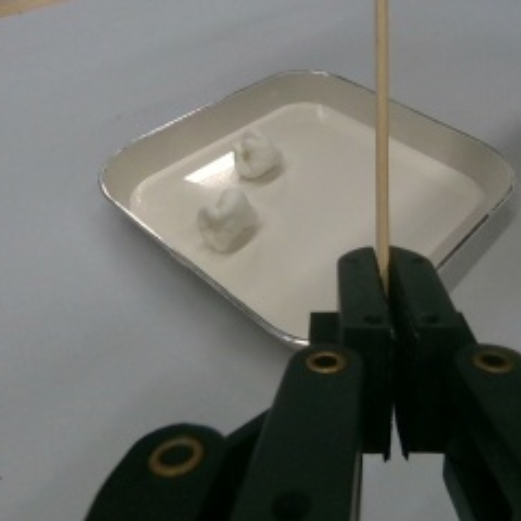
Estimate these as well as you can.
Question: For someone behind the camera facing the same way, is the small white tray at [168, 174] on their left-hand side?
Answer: yes

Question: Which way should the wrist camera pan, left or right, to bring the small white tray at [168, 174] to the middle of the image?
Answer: left

